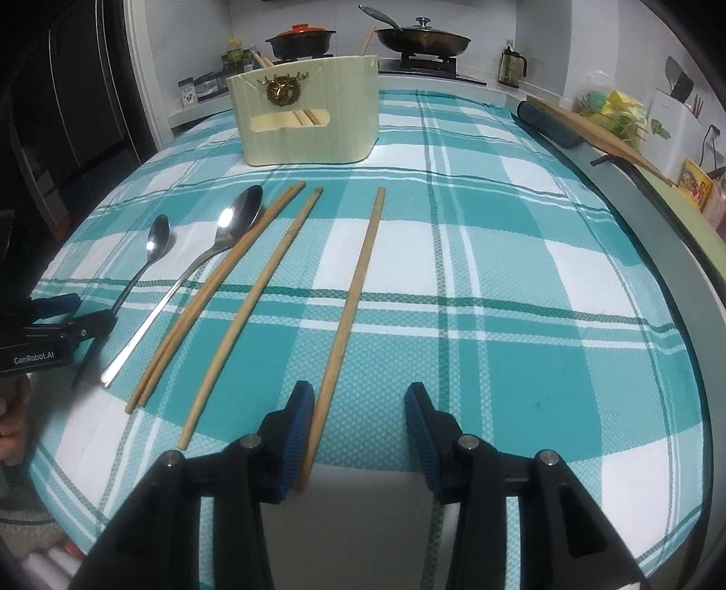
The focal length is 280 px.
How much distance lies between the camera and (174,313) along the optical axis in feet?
0.526

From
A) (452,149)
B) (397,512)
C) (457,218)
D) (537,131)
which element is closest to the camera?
(397,512)

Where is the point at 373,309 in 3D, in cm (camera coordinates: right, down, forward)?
(0.9, -0.2, 15.6)

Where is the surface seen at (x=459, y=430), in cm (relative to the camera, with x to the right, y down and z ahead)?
(3.4, 3.9, 8.4)

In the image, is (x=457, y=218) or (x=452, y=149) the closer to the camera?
(x=457, y=218)

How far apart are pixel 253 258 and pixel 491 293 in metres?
0.162

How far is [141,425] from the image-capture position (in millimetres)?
114

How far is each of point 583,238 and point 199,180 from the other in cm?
44.2

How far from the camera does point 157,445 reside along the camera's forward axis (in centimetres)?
10.8

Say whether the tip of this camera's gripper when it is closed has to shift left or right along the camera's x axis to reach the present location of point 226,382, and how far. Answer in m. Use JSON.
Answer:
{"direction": "left", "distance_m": 0.070}

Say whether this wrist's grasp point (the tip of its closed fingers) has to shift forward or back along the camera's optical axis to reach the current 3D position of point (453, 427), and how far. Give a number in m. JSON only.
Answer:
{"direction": "back", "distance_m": 0.044}

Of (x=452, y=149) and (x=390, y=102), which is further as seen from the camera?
(x=390, y=102)

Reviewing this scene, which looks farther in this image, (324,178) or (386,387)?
(324,178)

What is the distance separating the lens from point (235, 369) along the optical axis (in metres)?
0.136

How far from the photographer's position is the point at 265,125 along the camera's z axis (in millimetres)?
245

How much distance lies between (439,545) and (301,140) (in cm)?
34.7

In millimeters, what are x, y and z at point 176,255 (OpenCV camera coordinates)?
(-155, -50, 199)

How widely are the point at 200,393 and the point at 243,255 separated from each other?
0.351ft

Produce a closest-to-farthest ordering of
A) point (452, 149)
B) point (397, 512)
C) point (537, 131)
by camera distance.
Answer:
point (397, 512)
point (452, 149)
point (537, 131)

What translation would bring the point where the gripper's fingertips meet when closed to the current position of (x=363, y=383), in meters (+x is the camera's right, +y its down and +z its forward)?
(0.002, -0.003, 0.001)

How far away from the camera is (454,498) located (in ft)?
0.209

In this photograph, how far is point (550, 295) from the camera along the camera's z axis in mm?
156

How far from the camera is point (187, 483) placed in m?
0.061

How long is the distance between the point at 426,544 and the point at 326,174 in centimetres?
30.1

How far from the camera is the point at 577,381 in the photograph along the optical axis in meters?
0.119

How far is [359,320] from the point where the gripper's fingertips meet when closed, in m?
0.040

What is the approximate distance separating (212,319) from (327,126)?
221 millimetres
